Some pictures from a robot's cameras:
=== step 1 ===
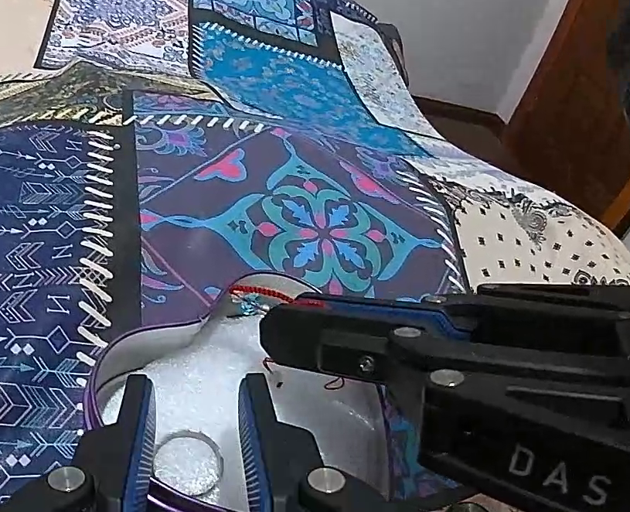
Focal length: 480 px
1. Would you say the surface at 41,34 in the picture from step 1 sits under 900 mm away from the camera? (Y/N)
Y.
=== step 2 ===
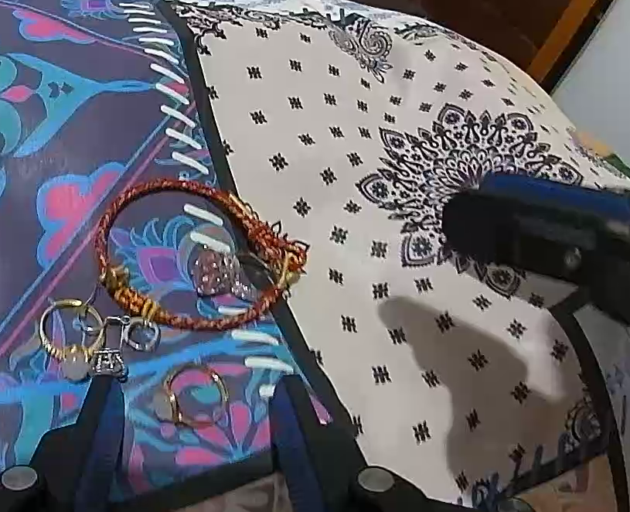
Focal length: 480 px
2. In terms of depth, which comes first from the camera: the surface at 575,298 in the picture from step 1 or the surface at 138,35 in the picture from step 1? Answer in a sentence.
Of the two, the surface at 575,298 in the picture from step 1 and the surface at 138,35 in the picture from step 1, the one nearest the camera is the surface at 575,298 in the picture from step 1.
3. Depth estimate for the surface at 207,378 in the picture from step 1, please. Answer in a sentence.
The distance between the lens and the surface at 207,378 in the picture from step 1 is 152 mm.
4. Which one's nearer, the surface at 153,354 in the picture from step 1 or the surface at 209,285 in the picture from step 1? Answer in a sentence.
Depth-wise, of the surface at 153,354 in the picture from step 1 and the surface at 209,285 in the picture from step 1, the nearer is the surface at 153,354 in the picture from step 1.
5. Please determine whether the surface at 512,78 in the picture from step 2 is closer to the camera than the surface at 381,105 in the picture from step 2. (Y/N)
N.
